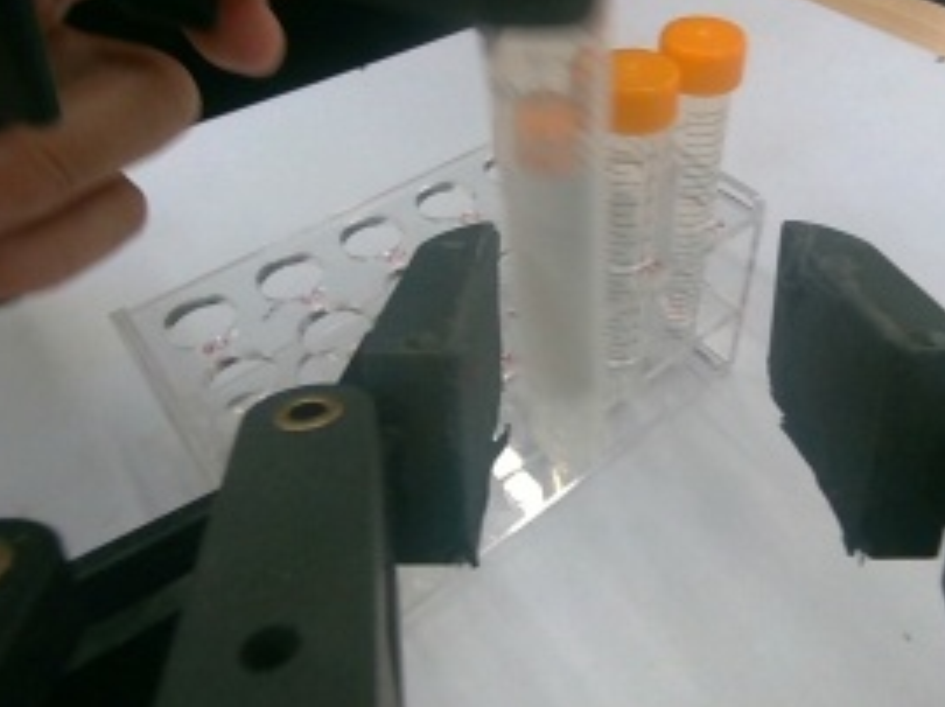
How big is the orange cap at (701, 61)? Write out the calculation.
Real size ≈ 1.9 cm
Endpoints: (701, 19), (701, 96)
Size in pixels = 96 − 19 = 77 px
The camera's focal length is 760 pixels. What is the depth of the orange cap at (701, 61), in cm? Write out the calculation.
Distance = focal length × real size / size in pixels = 760 × 1.9 / 77 = 18.8 cm
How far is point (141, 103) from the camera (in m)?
0.146
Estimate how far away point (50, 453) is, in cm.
23.8
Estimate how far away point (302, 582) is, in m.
0.054
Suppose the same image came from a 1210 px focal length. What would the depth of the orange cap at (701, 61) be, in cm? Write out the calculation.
Distance = focal length × real size / size in pixels = 1210 × 1.9 / 77 = 29.9 cm
